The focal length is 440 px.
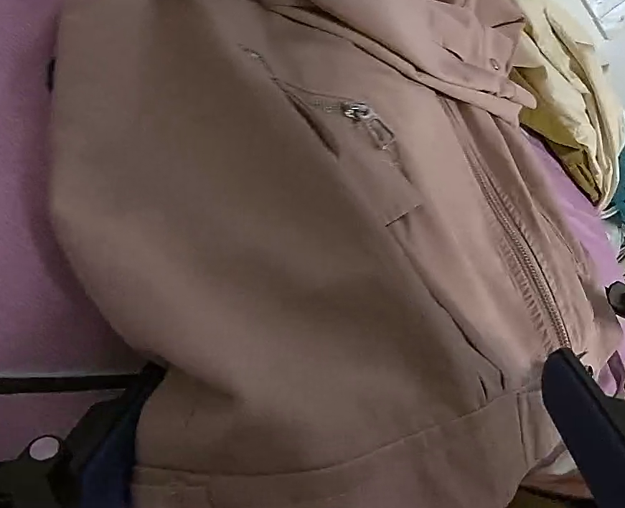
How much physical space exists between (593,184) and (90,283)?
59.7 centimetres

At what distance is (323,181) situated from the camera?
0.127 meters

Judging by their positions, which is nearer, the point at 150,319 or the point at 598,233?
the point at 150,319

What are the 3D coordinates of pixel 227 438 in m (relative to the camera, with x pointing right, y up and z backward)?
(-0.020, -0.042, -0.093)

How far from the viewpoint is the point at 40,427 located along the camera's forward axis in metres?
0.080

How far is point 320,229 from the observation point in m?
0.124

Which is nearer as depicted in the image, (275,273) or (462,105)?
(275,273)

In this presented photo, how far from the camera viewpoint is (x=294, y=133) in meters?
0.129

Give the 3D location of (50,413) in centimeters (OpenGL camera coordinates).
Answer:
(-6.0, -3.6, -8.3)

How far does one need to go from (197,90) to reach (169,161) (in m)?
0.026

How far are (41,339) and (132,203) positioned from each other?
1.62 inches

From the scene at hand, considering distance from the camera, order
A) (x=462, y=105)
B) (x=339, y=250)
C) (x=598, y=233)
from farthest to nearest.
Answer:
(x=598, y=233) > (x=462, y=105) > (x=339, y=250)

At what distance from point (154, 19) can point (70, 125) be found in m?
0.052

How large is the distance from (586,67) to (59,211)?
1.702ft

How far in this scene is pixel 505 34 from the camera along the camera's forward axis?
36.8cm

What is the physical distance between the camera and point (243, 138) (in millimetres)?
125

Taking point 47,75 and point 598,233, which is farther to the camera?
point 598,233

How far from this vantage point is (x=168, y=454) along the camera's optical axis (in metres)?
0.088

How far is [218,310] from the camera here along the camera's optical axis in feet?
0.346

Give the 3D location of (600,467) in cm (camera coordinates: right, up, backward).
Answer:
(5.7, -4.5, -6.8)

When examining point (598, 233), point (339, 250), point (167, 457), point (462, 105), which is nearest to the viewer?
point (167, 457)

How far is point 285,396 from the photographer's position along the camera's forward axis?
0.335 ft
